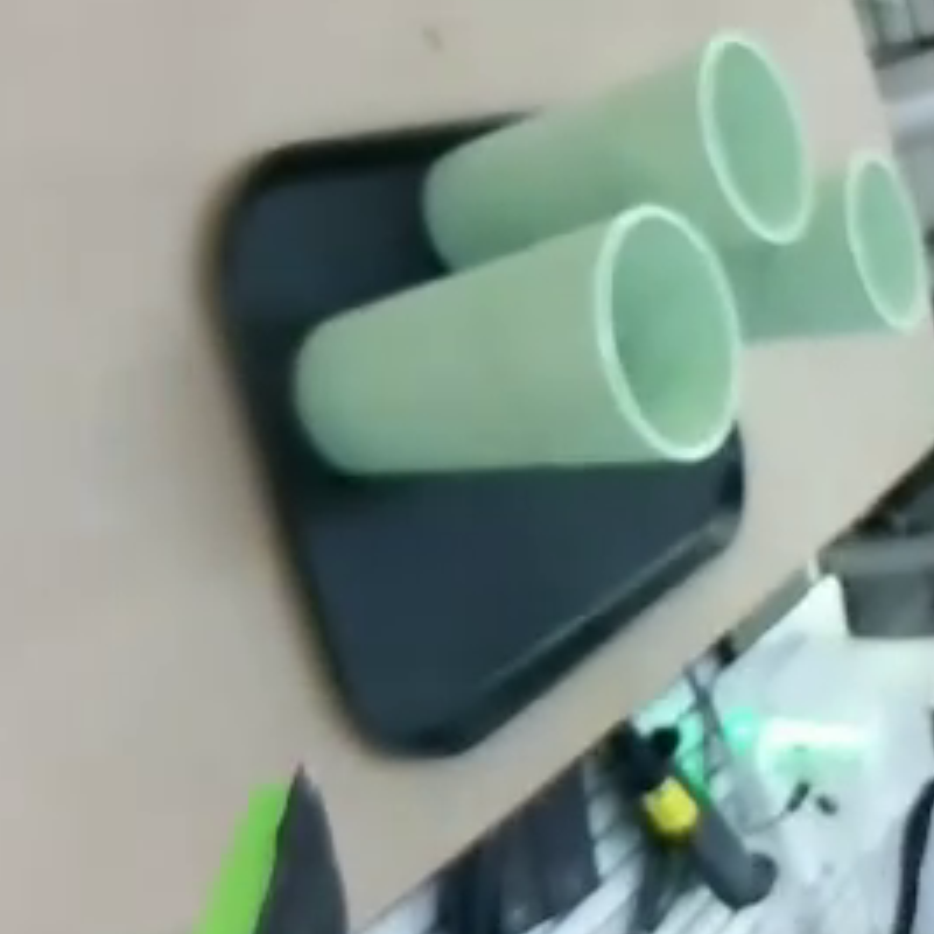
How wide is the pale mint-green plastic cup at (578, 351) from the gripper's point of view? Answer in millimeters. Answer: Side to side, the width of the pale mint-green plastic cup at (578, 351) is about 74 millimeters.
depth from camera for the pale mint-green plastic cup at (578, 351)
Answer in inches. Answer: In this image, the depth of the pale mint-green plastic cup at (578, 351) is roughly 16.1 inches.
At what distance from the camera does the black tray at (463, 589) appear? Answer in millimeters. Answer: The black tray at (463, 589) has a depth from the camera of 561 millimeters.
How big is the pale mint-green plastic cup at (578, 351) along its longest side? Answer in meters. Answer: The longest visible dimension of the pale mint-green plastic cup at (578, 351) is 0.169 meters.
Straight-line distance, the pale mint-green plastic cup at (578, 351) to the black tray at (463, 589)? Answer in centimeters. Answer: The pale mint-green plastic cup at (578, 351) and the black tray at (463, 589) are 19.5 centimeters apart.
